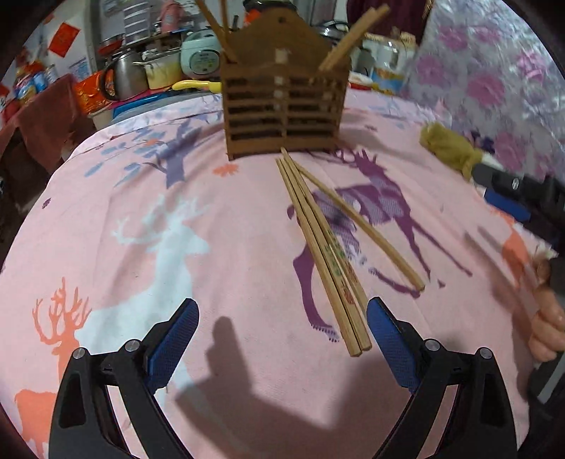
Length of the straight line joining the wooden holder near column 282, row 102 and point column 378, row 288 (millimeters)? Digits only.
211

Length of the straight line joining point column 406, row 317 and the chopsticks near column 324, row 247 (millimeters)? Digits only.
84

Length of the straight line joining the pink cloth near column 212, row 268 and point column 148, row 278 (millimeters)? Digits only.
52

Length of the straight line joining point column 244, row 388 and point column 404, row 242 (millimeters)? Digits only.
176

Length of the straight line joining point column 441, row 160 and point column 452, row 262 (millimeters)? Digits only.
250

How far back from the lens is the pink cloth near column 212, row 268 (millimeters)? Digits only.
152

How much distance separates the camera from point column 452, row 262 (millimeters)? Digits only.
167

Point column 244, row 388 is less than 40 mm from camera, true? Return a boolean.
false

